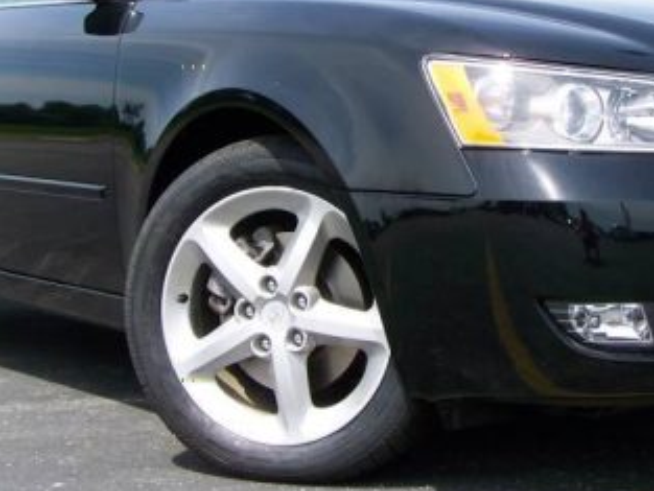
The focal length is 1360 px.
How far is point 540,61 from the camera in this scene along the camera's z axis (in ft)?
8.42

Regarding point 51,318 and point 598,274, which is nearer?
point 598,274

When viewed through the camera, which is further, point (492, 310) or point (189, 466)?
point (189, 466)

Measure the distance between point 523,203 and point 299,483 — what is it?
0.86m

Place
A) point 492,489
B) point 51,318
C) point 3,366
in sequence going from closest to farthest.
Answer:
point 492,489, point 3,366, point 51,318

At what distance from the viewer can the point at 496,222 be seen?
248 cm

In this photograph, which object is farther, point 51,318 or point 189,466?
point 51,318

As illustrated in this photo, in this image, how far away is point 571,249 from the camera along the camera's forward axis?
2.44 meters

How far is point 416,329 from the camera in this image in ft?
8.60

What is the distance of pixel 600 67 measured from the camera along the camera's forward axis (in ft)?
8.39

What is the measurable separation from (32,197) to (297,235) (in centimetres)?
108

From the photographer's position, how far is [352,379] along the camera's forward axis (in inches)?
116

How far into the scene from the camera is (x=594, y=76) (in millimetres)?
2550

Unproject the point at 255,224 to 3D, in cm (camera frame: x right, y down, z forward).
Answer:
(-16, -5, 307)

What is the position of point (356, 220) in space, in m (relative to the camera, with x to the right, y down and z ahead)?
(0.06, -0.05, 2.70)

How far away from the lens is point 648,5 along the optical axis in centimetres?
315

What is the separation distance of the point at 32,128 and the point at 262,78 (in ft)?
3.25

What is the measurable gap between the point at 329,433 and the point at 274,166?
22.4 inches

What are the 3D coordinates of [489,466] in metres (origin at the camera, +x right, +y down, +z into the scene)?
(0.36, 0.49, 3.06)

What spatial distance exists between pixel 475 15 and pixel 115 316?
124 centimetres

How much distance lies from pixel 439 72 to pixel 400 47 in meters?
0.13

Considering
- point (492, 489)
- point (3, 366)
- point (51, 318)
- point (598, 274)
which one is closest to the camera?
point (598, 274)

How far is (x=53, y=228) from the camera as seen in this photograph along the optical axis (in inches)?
143
